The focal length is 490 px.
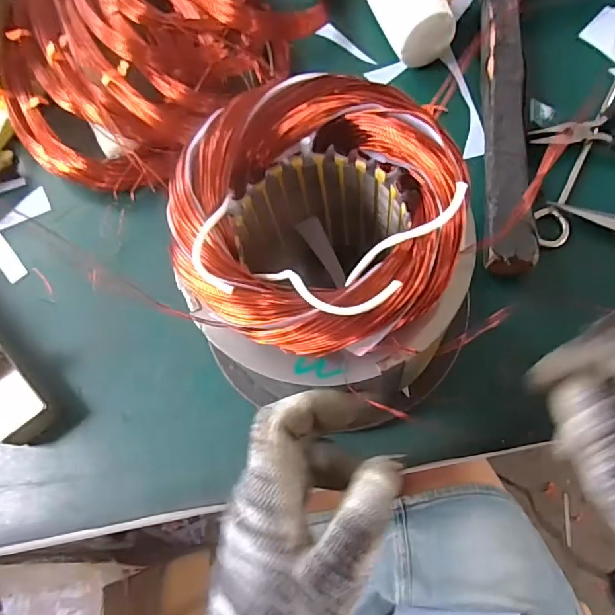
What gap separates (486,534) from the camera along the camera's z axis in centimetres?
45.1

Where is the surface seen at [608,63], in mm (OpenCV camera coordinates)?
(264, -211, 430)

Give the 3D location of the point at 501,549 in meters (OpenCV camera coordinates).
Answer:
(0.193, 0.241, 0.443)

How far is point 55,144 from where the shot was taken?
444 millimetres

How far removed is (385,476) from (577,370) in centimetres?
10.4

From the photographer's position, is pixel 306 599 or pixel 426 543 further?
pixel 426 543

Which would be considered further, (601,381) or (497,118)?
(497,118)

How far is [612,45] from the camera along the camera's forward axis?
435mm

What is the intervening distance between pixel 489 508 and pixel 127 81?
1.653 ft

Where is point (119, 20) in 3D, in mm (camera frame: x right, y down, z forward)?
(-146, -225, 451)

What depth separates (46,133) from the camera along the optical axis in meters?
0.446

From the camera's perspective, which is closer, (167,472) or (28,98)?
(167,472)

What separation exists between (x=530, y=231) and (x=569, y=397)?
17.7 cm

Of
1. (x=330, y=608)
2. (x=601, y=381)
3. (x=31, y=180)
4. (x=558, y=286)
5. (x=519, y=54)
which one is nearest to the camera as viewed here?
(x=330, y=608)

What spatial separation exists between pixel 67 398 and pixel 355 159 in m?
0.276

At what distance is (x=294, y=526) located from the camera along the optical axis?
197 millimetres

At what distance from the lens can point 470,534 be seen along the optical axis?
452 mm

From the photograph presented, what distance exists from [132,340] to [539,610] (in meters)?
0.439

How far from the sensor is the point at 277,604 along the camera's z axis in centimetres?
18.6

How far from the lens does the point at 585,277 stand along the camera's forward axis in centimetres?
37.2

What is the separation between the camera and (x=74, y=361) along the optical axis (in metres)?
0.397

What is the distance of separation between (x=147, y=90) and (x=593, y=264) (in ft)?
1.262

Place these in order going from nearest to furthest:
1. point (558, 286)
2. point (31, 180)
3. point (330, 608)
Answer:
point (330, 608) → point (558, 286) → point (31, 180)
